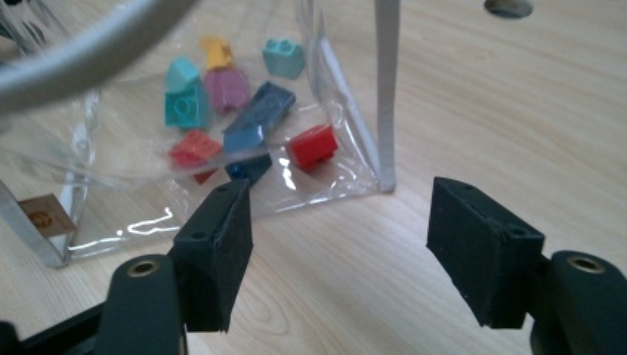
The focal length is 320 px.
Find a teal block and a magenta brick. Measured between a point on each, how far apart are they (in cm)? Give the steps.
Teal block: pixel (284, 55), depth: about 29.0 cm
Magenta brick: pixel (225, 82), depth: about 28.0 cm
Offset in the image plane: about 5.8 cm
Depth offset = 29.0 - 28.0 = 1.0 cm
Total distance = sqrt(offset in the image plane^2 + depth offset^2) = sqrt(5.8^2 + 1.0^2) = 5.9 cm
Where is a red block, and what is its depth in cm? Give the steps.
Location: (312, 147)
Opposite edges: (291, 159), (333, 138)
Size in the image = sqrt((333 - 291)^2 + (159 - 138)^2) = 47 px
Real size: about 3.3 cm
Depth = focal length * real size / size in the image = 320 * 3.3 / 47 = 22.5 cm
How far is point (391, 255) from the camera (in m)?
0.210
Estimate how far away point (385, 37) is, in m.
0.144
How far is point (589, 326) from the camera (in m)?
0.049
